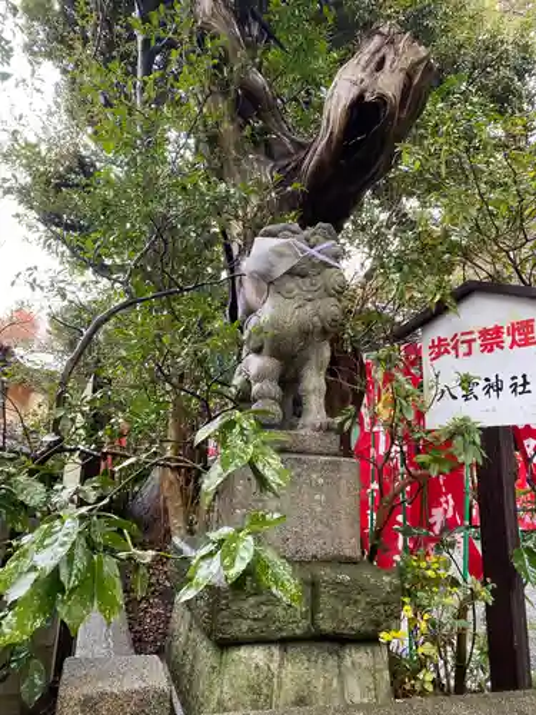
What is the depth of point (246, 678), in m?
1.85
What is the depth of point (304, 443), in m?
2.33
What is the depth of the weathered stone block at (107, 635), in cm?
265.0
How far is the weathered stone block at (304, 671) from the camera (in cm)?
191.0
